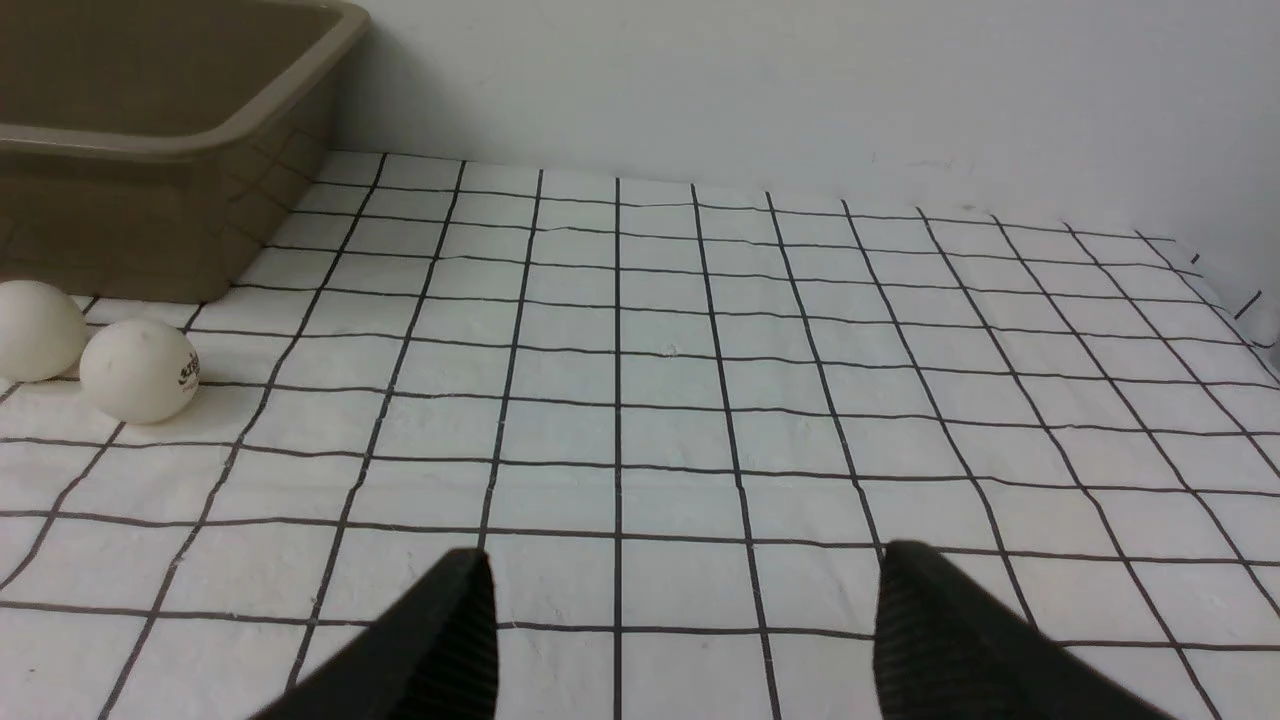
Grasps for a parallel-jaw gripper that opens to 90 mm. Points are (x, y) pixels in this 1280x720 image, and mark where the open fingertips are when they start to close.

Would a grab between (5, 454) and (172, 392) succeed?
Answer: No

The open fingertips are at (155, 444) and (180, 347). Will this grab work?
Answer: Yes

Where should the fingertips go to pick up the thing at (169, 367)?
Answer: [[68, 425], [224, 369]]

